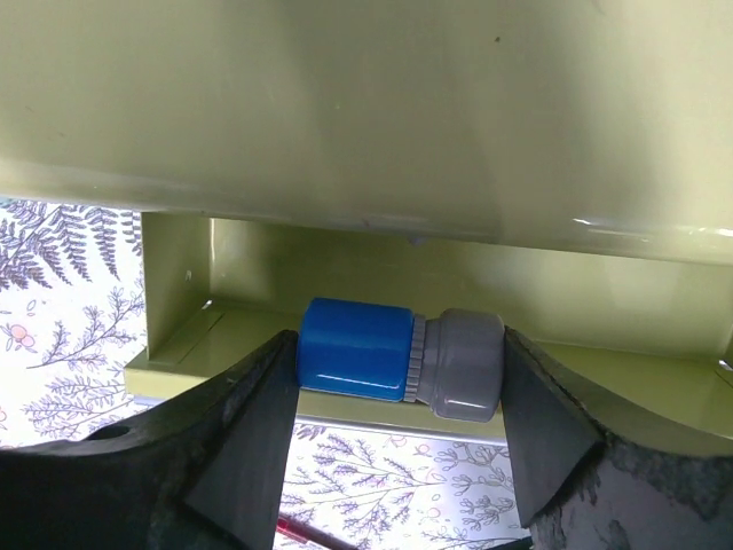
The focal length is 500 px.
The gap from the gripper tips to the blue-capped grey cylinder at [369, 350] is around 1.6 centimetres.
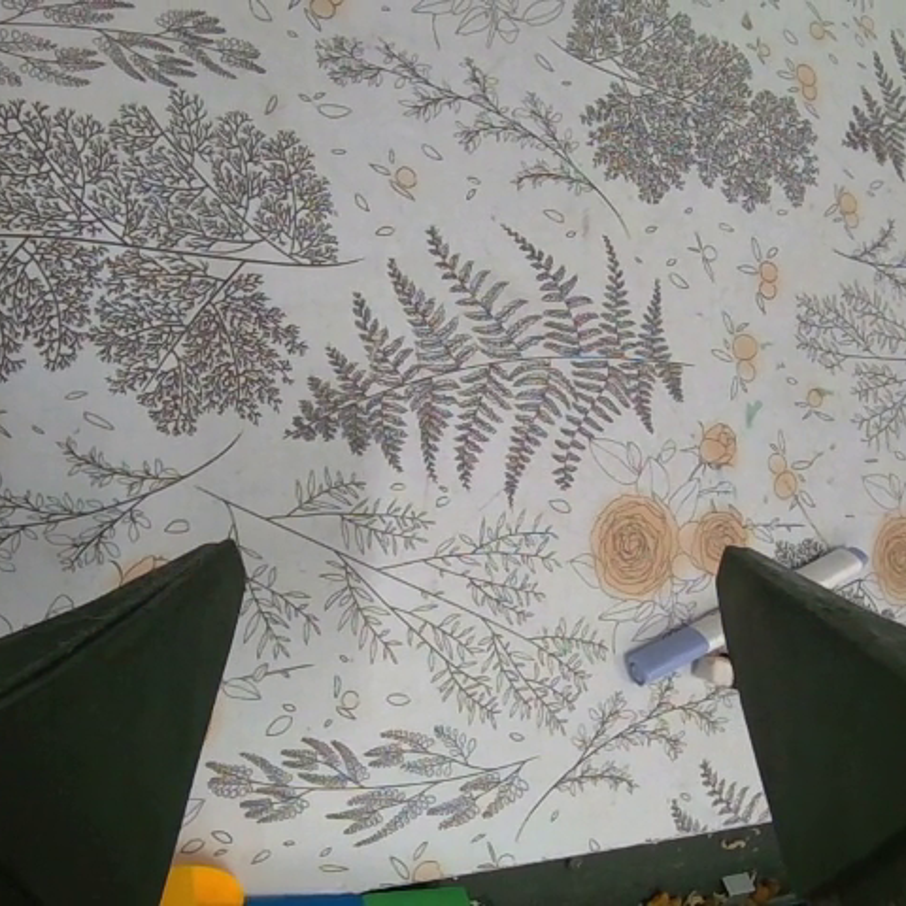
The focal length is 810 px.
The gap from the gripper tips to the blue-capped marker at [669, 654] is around 17.8 centimetres.
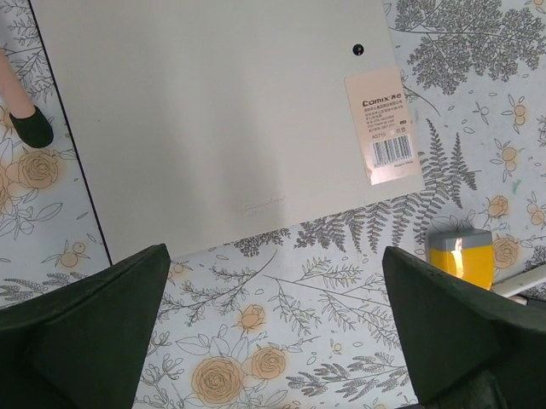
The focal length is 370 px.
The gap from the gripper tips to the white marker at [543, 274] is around 27.0 centimetres.
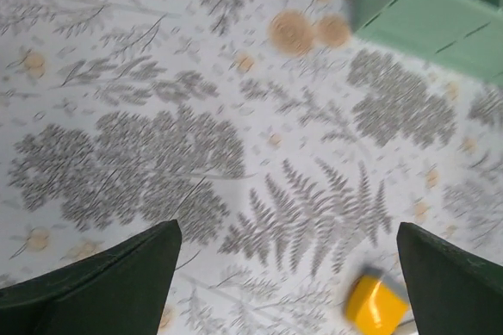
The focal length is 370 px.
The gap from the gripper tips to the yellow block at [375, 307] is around 18.6 centimetres.
